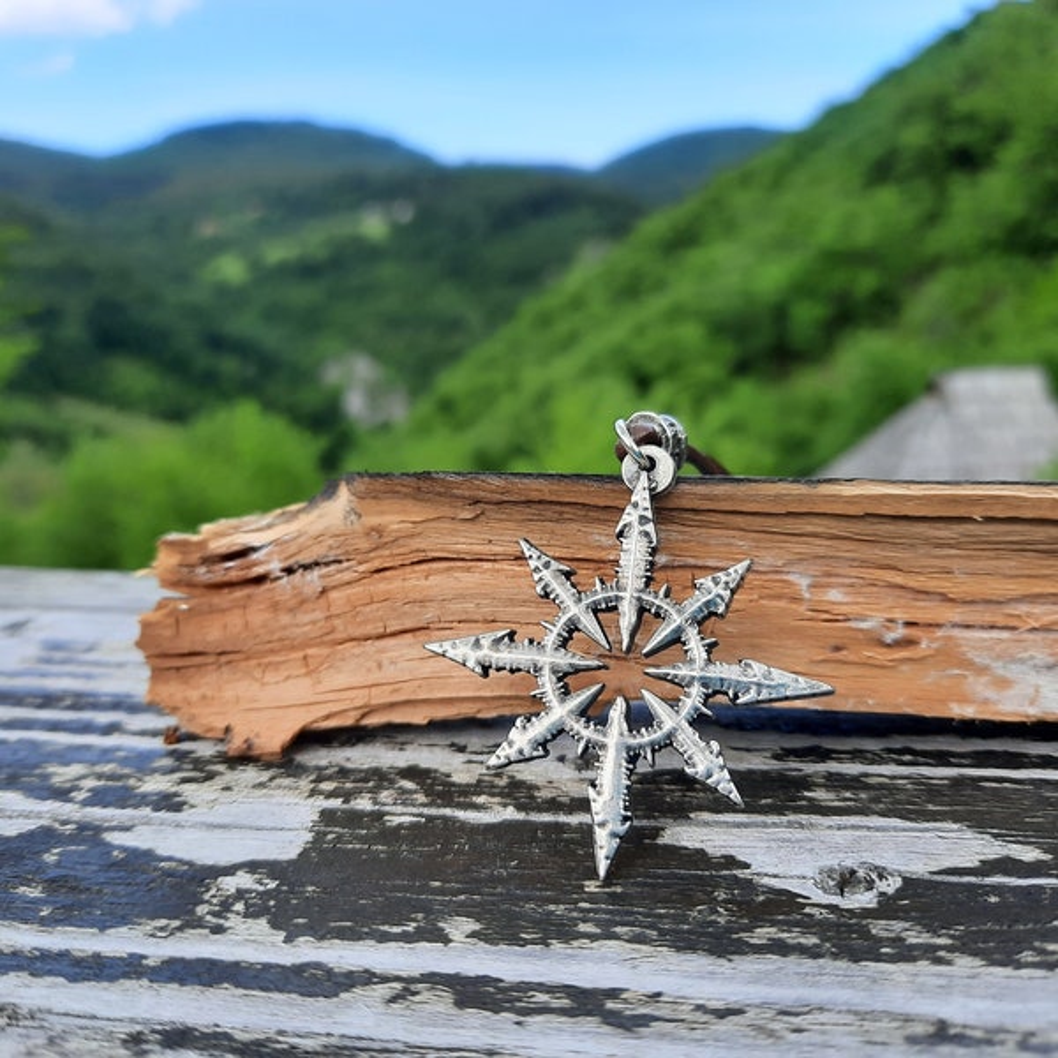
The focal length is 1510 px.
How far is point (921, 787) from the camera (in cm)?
16.0
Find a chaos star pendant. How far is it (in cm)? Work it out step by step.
Pixel: (632, 610)
Endpoints: (600, 879), (653, 413)
Size in pixels = √((653 - 600)² + (879 - 413)²) = 469 px
Physical size ≈ 4.9 cm
Depth = focal length × physical size / size in pixels = 1510 × 4.9 / 469 = 15.8 cm
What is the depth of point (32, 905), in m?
0.15
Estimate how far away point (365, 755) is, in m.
0.17
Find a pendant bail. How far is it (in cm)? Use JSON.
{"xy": [651, 450], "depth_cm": 16.5}
